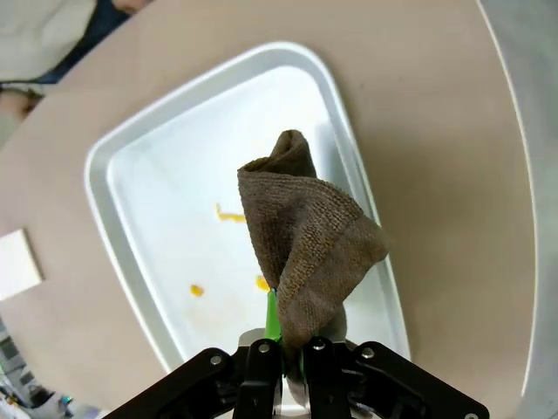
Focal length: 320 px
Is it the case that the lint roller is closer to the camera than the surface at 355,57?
not found
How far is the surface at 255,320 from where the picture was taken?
approx. 333 millimeters
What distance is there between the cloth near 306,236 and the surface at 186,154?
approx. 231 millimeters
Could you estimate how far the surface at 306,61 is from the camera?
approx. 234 millimeters
